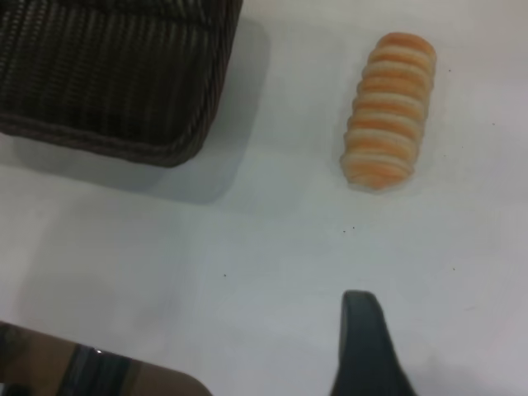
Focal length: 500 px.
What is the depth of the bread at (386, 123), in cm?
44.7
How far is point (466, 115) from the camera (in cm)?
46.1
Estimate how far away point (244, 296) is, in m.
0.44
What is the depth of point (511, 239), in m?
0.42
